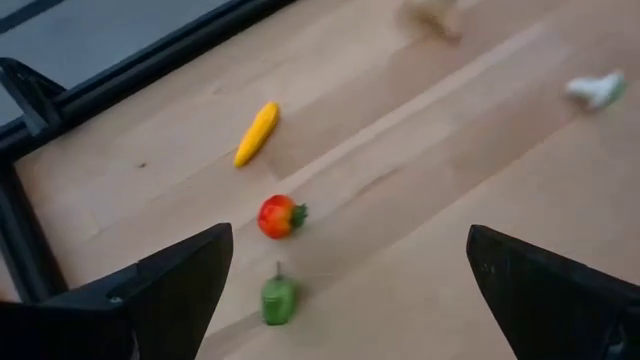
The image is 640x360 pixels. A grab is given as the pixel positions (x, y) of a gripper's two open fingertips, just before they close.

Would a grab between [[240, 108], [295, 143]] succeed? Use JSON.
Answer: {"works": true}

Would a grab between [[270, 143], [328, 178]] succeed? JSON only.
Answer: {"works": false, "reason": "misses"}

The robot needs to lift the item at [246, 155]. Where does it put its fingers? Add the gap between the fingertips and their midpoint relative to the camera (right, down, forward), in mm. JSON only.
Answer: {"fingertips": [[241, 129], [278, 147]], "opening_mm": 37, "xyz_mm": [-55, -39, 282]}

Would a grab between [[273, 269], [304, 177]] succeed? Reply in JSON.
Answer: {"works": true}

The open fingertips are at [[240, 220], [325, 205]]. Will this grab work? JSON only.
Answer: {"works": true}

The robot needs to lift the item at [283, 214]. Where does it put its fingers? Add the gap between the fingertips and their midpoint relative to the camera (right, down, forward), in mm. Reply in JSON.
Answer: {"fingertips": [[262, 248], [306, 190]], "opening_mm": 58, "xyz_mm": [-31, 29, 262]}

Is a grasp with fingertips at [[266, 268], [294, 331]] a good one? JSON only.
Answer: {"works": true}

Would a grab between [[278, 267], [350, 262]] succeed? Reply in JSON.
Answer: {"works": false, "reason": "slips"}

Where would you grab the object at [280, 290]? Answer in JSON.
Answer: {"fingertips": [[252, 298], [309, 300]]}

